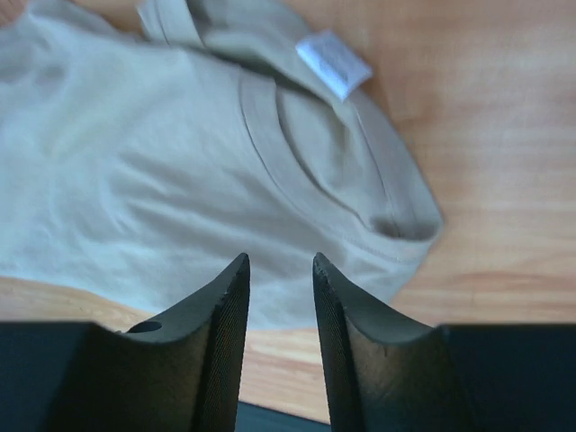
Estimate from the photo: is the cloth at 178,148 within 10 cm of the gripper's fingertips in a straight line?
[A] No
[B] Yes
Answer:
[B]
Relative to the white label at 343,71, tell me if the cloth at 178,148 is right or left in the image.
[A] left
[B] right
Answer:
[A]
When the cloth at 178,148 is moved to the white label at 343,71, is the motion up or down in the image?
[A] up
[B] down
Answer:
[A]
